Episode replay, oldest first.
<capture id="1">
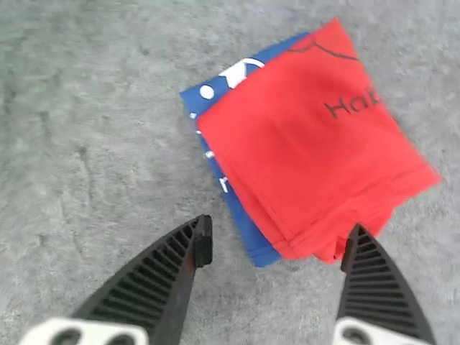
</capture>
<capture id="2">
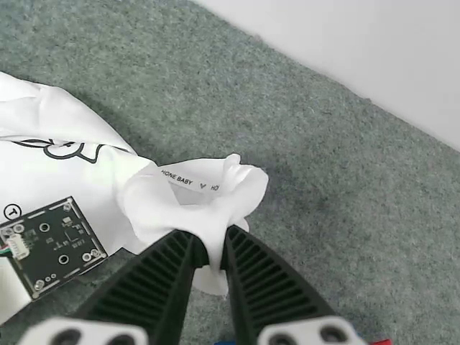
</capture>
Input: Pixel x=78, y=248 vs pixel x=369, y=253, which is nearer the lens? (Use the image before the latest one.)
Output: pixel x=369, y=253
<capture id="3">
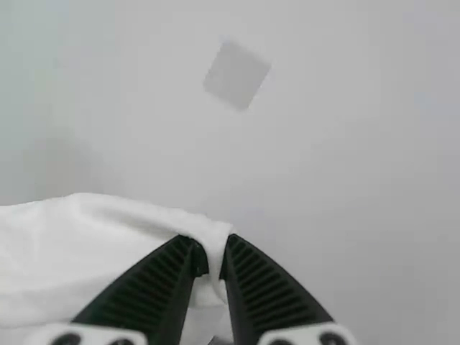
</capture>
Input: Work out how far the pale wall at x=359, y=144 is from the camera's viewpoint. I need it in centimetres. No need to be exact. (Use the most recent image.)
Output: roughly 39 centimetres
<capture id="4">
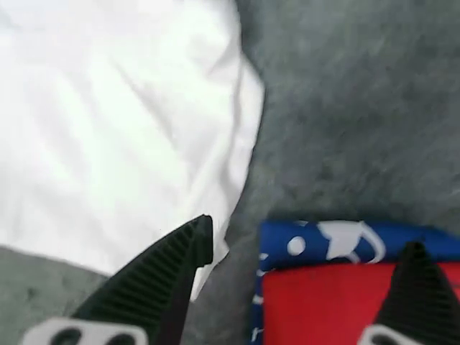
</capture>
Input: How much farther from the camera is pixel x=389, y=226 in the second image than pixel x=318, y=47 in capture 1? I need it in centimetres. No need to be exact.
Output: 9 centimetres
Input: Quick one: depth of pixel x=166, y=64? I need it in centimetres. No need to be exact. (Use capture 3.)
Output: roughly 36 centimetres
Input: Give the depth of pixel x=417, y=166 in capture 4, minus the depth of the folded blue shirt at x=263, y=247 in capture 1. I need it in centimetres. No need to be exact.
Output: -7 centimetres
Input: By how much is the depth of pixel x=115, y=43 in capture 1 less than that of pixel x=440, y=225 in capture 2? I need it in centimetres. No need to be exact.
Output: 8 centimetres
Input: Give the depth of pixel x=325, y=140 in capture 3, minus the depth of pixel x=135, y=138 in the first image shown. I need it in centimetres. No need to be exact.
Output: 11 centimetres
